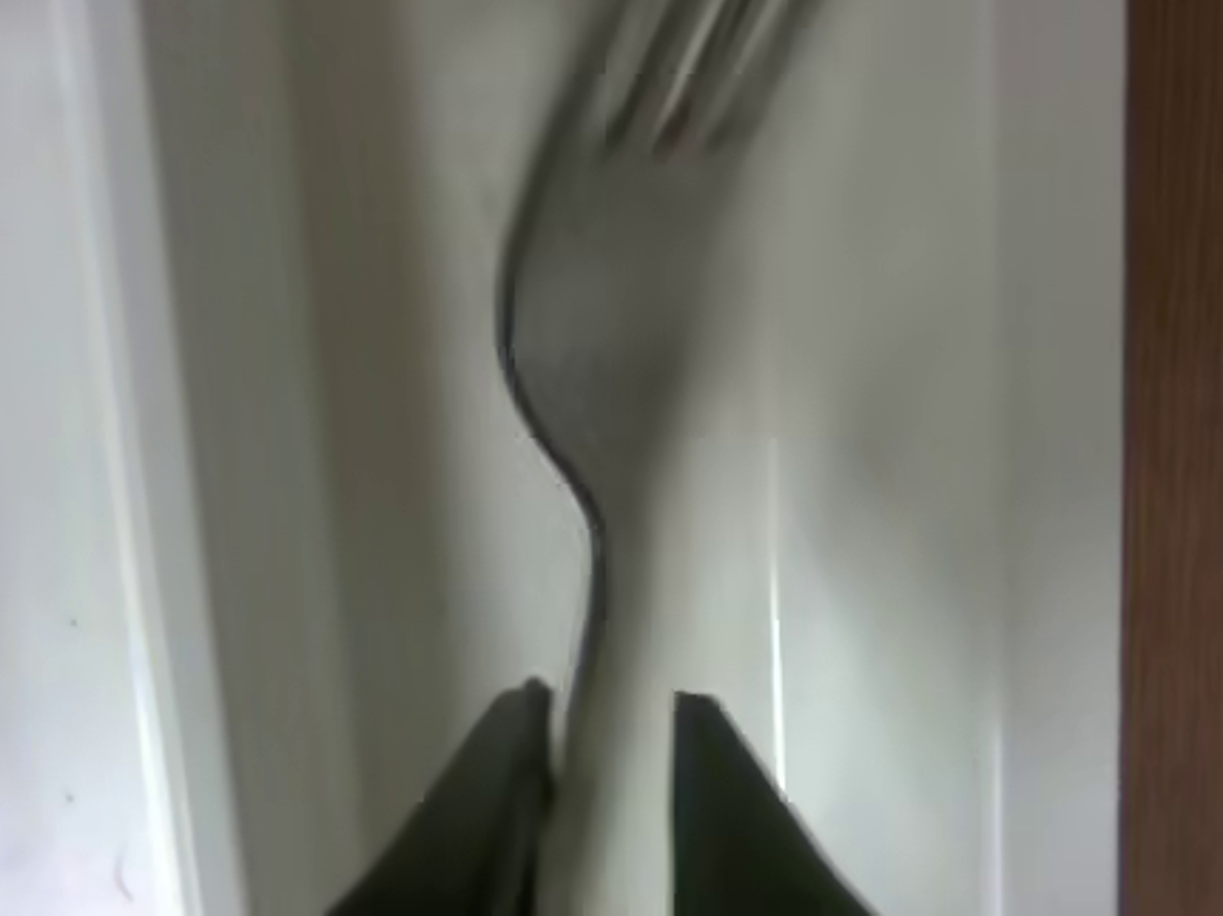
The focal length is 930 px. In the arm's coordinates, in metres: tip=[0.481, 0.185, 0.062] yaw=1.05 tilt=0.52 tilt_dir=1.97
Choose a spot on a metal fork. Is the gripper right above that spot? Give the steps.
Metal fork: at (615, 231)
Spot straight below the gripper: (475, 604)
Offset right in the image ~ 0.022 m
Offset up in the image ~ 0.061 m
Image right, in the arm's axes = (cos(yaw), sin(yaw)) = (cos(1.05), sin(1.05)) = (0.498, 0.867)
Image up, in the arm's axes = (-sin(yaw), cos(yaw)) = (-0.867, 0.498)
Move = offset right * image right + offset up * image up = 0.022 * (0.498, 0.867) + 0.061 * (-0.867, 0.498) = (-0.042, 0.049) m
Target = tip + move = (0.481, 0.185) + (-0.042, 0.049) = (0.439, 0.234) m
Length of the move = sqrt((-0.042)**2 + 0.049**2) = 0.065 m
Lined up (within 0.02 m)? 0.065 >= 0.02, so no
